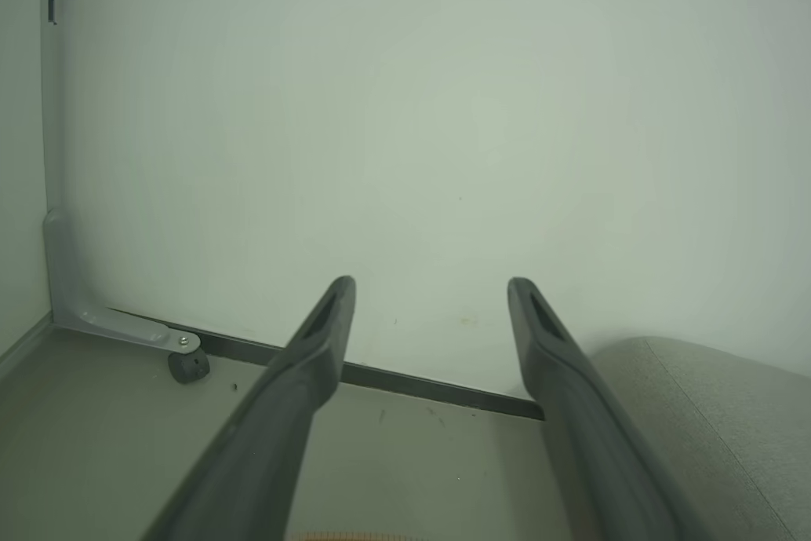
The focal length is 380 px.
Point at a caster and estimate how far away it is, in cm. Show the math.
Position in the image: (188, 365)
Edge pixels: (170, 370), (208, 360)
Apparent size = sqrt((208 - 170)^2 + (370 - 360)^2) = 39 px
Physical size ≈ 6.0 cm
Distance = focal length * physical size / apparent size = 380 * 6.0 / 39 = 58.5 cm
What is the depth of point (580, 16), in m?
0.459
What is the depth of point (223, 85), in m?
0.468
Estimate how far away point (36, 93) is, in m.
0.407
